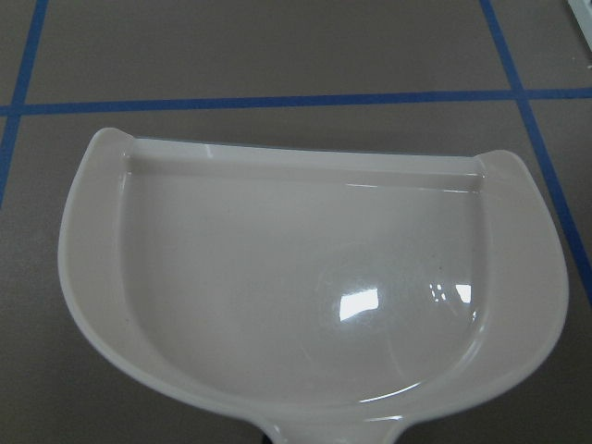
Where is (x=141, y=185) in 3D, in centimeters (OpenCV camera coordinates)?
(-10.0, -2.5, 27.9)

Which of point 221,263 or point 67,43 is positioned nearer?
point 221,263

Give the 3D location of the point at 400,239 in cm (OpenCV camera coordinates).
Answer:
(6.5, 0.9, 27.2)

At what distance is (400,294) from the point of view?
0.259 m

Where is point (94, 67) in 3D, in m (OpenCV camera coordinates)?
(-0.162, -0.127, 0.346)

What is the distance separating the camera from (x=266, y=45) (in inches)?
14.22

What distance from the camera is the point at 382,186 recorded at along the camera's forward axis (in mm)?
286

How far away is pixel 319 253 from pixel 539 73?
0.842 ft

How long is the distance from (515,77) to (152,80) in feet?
0.976

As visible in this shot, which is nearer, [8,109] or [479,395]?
[479,395]

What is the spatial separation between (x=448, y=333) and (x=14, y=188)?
0.994ft

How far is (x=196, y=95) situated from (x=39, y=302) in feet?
0.604

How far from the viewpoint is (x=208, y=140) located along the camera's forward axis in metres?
0.321

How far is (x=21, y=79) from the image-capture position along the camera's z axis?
1.112ft

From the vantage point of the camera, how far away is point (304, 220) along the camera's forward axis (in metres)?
0.272

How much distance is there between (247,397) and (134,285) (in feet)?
0.297

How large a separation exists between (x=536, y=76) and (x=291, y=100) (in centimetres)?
20.6

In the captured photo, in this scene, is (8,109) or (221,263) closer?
(221,263)

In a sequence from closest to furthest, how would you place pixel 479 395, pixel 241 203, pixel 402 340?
pixel 479 395, pixel 402 340, pixel 241 203

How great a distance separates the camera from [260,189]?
280 millimetres

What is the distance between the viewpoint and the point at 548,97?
1.146 feet

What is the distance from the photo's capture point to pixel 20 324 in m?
0.263

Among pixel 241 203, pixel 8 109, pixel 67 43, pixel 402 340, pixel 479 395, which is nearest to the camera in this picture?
pixel 479 395
